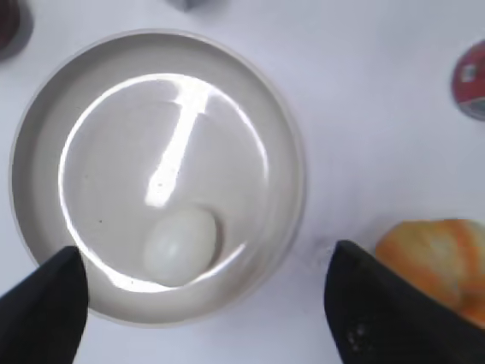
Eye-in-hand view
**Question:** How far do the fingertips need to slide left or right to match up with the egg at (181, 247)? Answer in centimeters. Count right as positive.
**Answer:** -1.6

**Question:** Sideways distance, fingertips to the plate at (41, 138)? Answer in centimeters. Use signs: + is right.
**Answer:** -12.6

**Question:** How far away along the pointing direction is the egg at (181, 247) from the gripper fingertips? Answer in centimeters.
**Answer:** 14.1

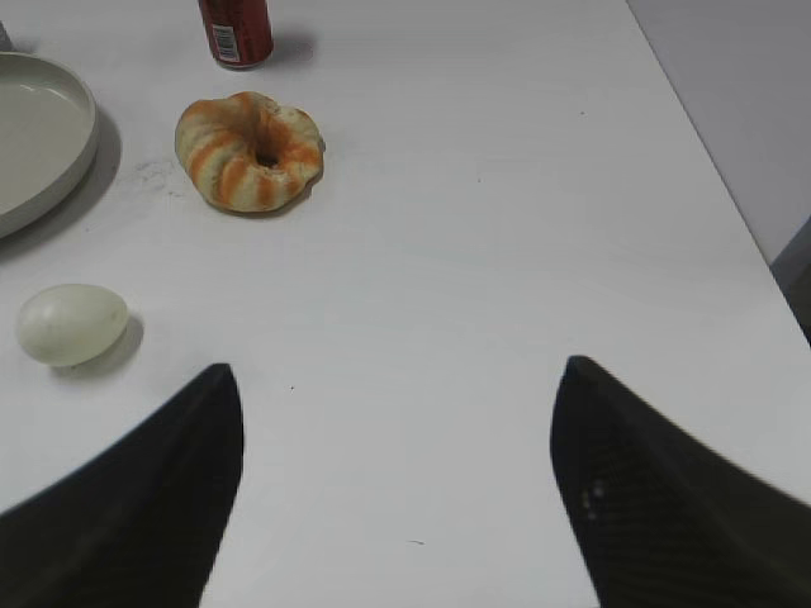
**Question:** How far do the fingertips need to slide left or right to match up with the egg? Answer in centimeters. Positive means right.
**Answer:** -17.1

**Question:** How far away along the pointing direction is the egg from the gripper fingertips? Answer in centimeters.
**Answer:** 19.7

